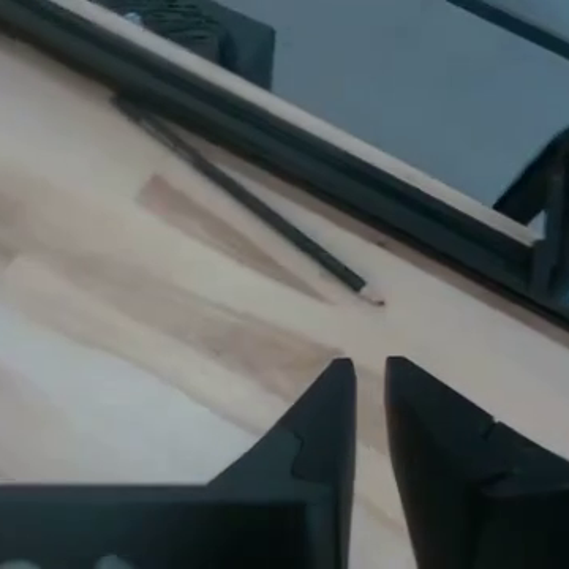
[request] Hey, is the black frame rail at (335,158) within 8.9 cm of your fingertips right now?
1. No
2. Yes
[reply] 1
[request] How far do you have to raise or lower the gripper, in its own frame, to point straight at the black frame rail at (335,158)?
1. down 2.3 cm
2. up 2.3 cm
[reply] 2
